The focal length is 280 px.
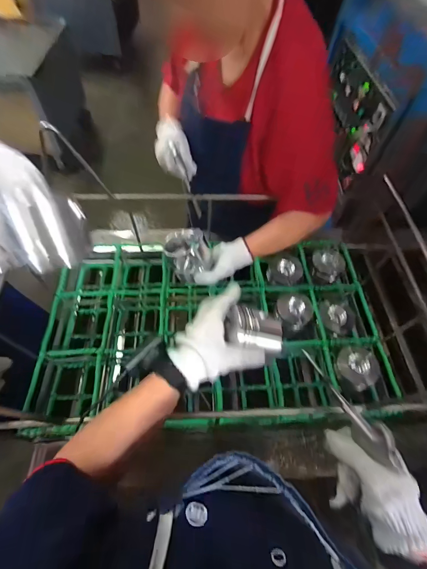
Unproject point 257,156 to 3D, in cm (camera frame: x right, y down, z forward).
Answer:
(9.4, -27.2, 59.8)

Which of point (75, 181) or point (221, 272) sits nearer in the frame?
point (221, 272)

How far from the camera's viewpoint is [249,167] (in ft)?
2.038

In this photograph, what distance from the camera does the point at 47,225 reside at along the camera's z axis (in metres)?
0.378

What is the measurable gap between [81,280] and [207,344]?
0.582 meters

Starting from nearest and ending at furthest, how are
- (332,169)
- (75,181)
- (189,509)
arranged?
(189,509), (332,169), (75,181)

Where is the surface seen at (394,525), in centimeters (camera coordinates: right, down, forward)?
(20.3, 27.0, 31.5)

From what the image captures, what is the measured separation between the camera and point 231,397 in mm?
710

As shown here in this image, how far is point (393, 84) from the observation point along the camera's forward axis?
32.16 inches

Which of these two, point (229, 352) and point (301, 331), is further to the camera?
point (301, 331)

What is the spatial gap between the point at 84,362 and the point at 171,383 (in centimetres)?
42.9

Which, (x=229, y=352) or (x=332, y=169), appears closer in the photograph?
(x=229, y=352)

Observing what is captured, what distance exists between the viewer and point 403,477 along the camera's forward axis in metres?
0.332

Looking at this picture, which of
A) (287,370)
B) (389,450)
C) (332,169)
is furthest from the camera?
(287,370)

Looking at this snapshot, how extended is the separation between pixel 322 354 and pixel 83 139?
2362 mm

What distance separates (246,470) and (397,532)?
0.200 metres

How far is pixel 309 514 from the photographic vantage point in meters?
0.251

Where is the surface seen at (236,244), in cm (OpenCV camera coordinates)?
(5.4, -9.3, 66.3)

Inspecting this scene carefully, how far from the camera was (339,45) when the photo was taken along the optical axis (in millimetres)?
1073

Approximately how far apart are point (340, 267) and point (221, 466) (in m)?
0.699

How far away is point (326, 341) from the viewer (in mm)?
666

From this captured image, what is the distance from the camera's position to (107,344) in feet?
2.279

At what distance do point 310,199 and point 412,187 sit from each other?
626mm
